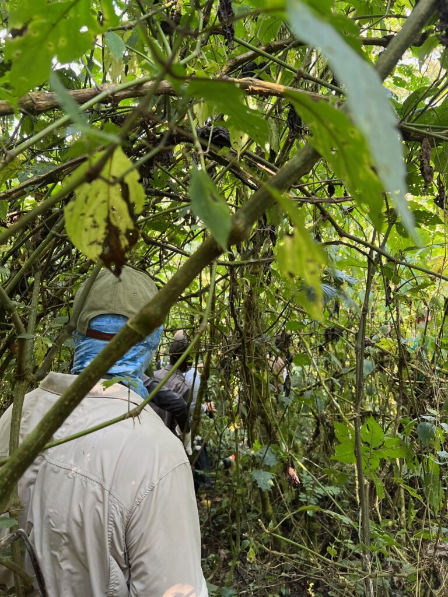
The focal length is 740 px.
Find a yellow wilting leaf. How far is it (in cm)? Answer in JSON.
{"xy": [105, 210], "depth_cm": 83.7}
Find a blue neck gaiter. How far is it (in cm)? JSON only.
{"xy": [126, 362], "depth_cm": 151.1}
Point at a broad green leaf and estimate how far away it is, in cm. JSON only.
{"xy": [345, 152], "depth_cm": 77.2}
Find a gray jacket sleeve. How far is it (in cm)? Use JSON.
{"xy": [170, 403], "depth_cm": 317.0}
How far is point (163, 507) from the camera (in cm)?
132.3
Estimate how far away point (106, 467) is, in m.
1.331
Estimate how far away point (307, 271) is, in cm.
81.3
